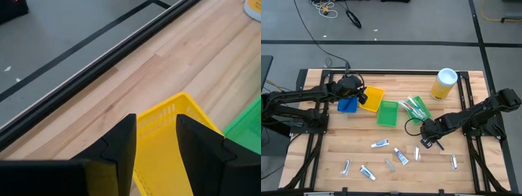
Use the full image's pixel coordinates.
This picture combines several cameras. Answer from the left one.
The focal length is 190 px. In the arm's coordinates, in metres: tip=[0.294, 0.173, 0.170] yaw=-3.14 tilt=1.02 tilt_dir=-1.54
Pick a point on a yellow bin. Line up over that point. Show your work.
Yellow bin: at (168, 124)
Going straight down, the gripper lands at: (154, 189)
Gap right in the picture: about 0.024 m
Gap up in the picture: about 0.084 m
Picture right, in the arm's axes = (cos(yaw), sin(yaw)) = (cos(-3.14), sin(-3.14)) = (-1.000, -0.002)
Picture up, in the arm's axes = (-sin(yaw), cos(yaw)) = (0.002, -1.000)
Move = gap right * picture right + gap up * picture up = 0.024 * (-1.000, -0.002) + 0.084 * (0.002, -1.000) = (-0.024, -0.084) m
Goal = tip + move = (0.294, 0.173) + (-0.024, -0.084) = (0.270, 0.089) m
Distance to move = sqrt((-0.024)^2 + (-0.084)^2) = 0.087 m
Lined up before the move (within 0.02 m)? 0.087 >= 0.02, so no
